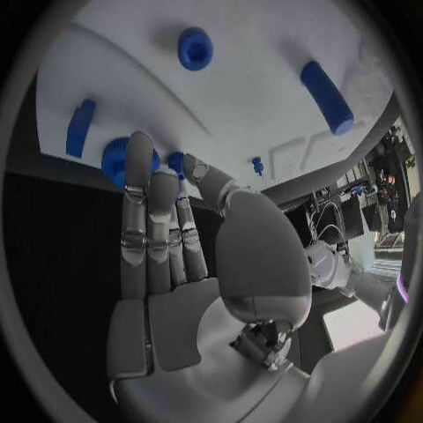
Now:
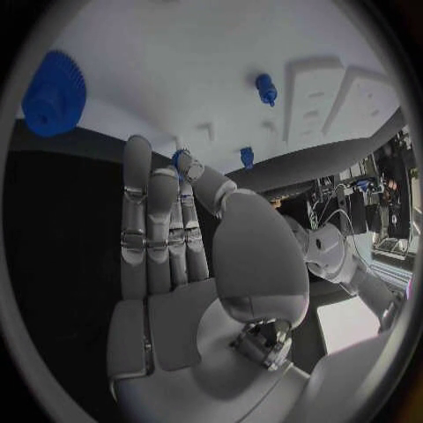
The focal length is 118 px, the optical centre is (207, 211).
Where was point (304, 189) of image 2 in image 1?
[302, 201]
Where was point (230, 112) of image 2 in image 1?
[237, 173]
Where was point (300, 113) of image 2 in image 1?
[280, 167]
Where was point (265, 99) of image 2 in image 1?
[257, 171]
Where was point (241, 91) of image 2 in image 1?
[244, 164]
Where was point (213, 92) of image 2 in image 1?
[228, 167]
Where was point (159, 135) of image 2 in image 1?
[191, 186]
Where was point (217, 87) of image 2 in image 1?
[230, 165]
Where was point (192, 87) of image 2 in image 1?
[217, 166]
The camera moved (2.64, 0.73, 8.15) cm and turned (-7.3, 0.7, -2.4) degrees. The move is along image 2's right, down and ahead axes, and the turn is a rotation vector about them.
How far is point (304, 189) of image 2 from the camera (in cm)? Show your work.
Match in image 1: (302, 201)
Lens distortion: too large to triangulate
Depth ≈ 103.2 cm
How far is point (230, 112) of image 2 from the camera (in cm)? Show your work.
Match in image 1: (237, 173)
Lens distortion: too large to triangulate
Depth ≈ 10.3 cm
